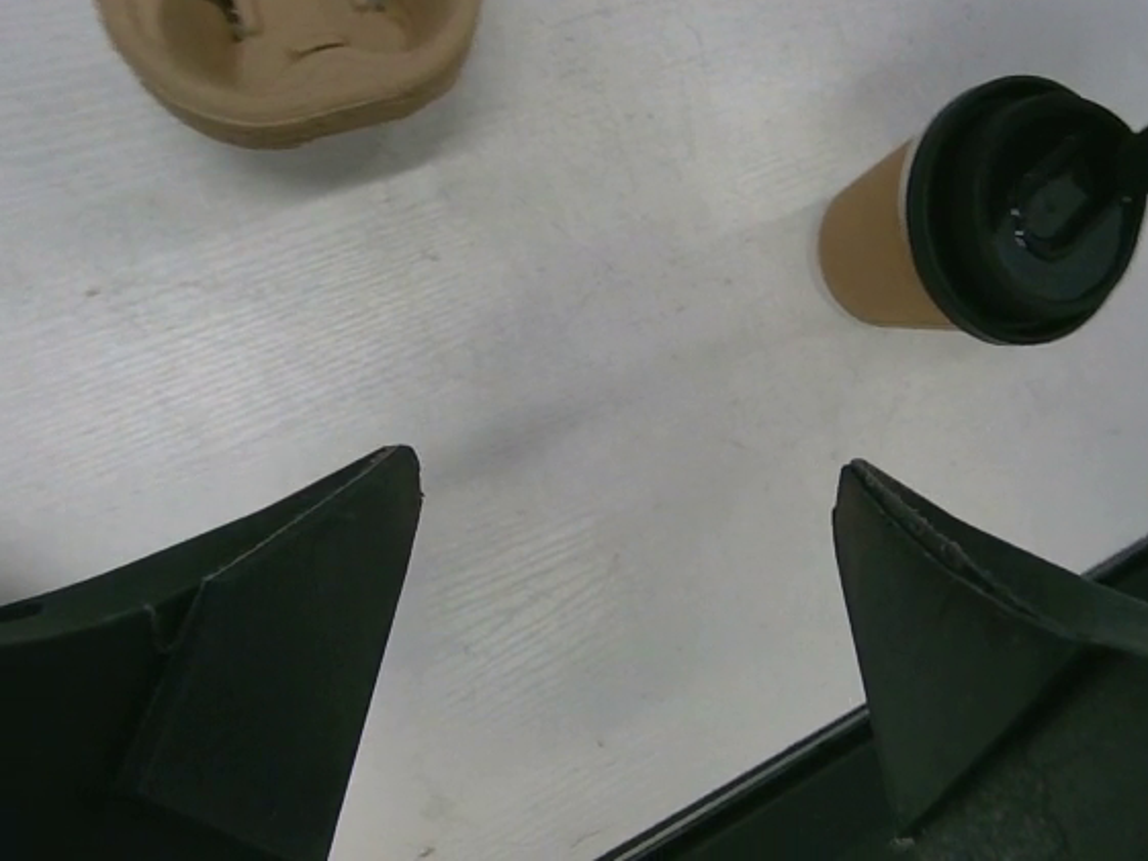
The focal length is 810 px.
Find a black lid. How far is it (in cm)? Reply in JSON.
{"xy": [1020, 225], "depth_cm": 25.1}
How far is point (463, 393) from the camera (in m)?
0.31
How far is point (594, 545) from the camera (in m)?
0.32
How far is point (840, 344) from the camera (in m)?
0.35
